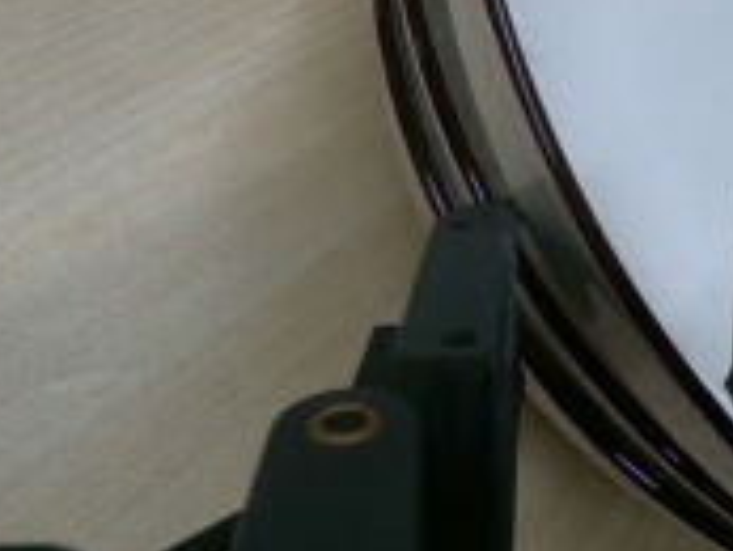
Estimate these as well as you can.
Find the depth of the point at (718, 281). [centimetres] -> Somewhere near 15.6 cm.
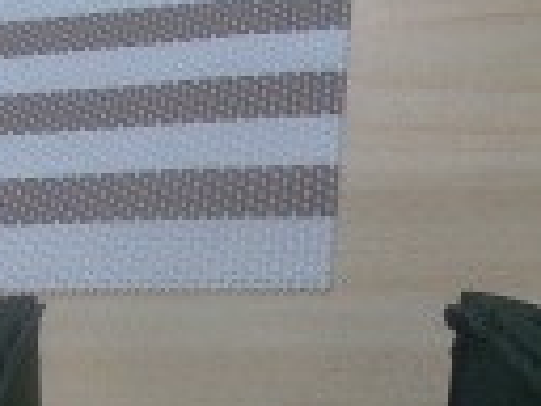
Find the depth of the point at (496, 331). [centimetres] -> Somewhere near 9.3 cm.
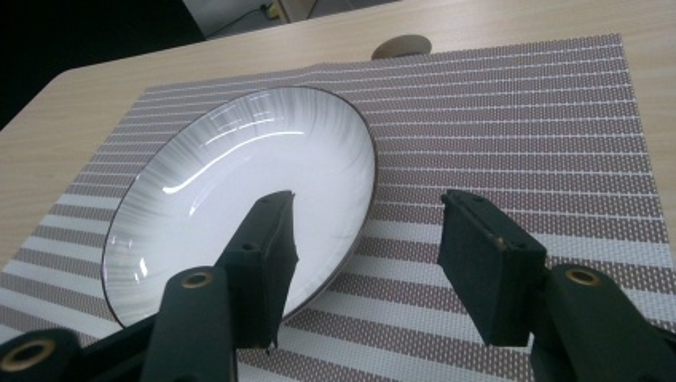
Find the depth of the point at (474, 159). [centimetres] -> Somewhere near 20.8 cm.
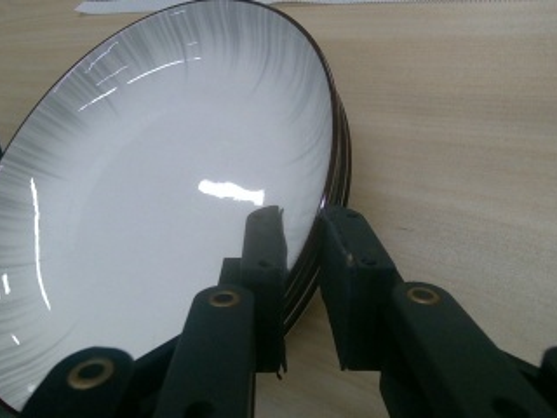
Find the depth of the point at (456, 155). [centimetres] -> Somewhere near 15.3 cm.
